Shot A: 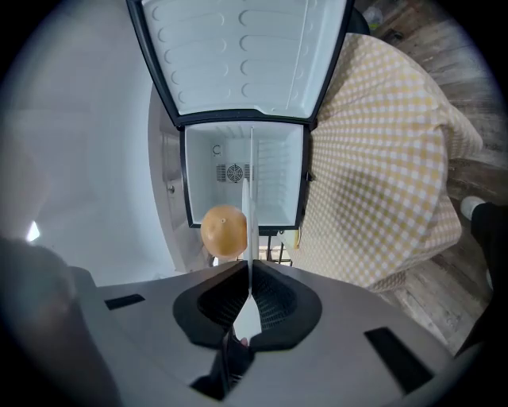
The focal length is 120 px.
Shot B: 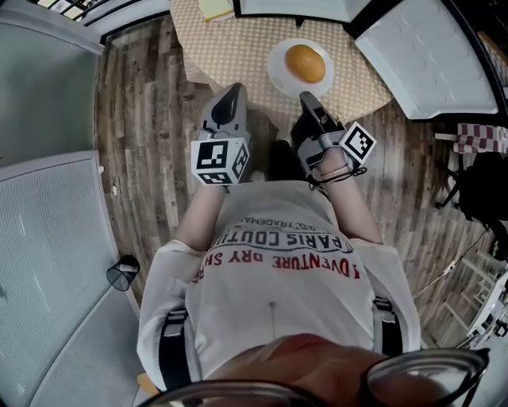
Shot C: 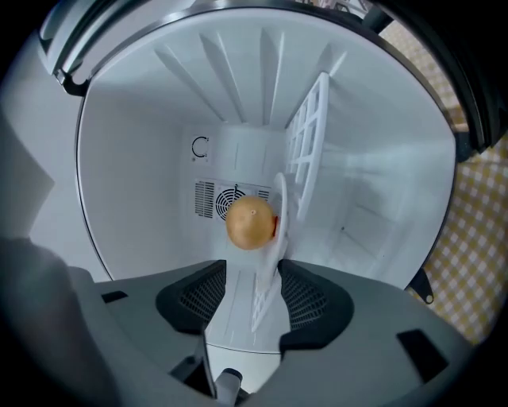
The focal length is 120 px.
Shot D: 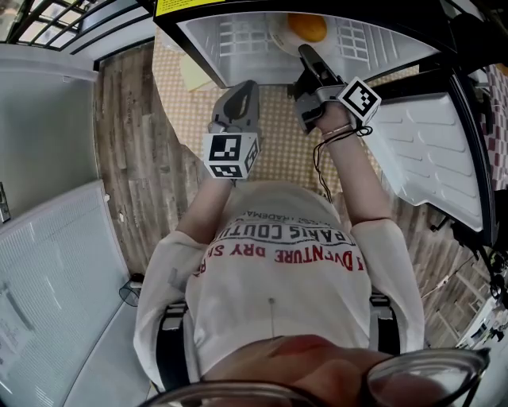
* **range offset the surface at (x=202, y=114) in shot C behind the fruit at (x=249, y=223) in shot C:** 0.059 m.
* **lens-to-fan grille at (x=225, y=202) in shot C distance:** 0.274 m.
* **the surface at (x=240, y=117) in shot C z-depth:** 0.188 m.
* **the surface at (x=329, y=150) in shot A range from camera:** 0.310 m.
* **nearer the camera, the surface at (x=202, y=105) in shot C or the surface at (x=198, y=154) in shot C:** The surface at (x=202, y=105) in shot C.
